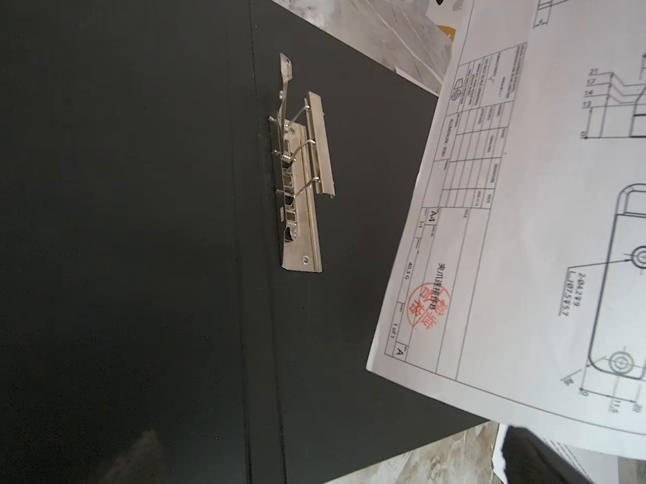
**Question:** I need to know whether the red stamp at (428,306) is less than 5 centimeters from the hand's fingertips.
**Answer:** no

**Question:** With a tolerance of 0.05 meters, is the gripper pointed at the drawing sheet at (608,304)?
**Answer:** no

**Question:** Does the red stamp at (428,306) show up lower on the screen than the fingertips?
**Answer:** No.

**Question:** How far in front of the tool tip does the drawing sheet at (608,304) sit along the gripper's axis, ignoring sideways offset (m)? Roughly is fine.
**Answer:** The fingertips would draw even with the drawing sheet at (608,304) after a forward move of 0.03 meters.

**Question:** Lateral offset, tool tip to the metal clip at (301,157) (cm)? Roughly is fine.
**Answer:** Laterally, the metal clip at (301,157) lies away from the gripper tips by 2 centimeters left.

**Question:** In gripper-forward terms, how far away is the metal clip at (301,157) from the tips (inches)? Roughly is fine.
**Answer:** In the gripper's forward direction, the gap from the tips to the metal clip at (301,157) measures 7 inches.

